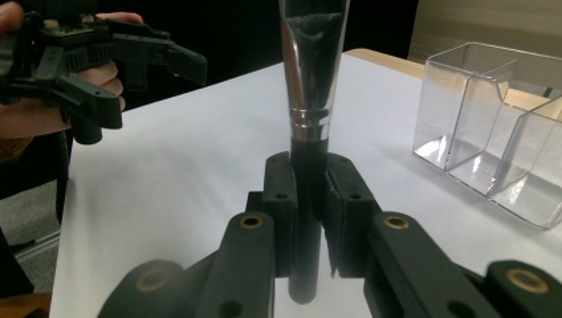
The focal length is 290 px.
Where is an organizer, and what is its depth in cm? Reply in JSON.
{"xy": [488, 135], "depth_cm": 21.9}
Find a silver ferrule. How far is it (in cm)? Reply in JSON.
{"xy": [313, 19], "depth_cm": 6.5}
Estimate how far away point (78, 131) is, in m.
0.258
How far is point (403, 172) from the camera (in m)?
0.282
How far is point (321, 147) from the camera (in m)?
0.079
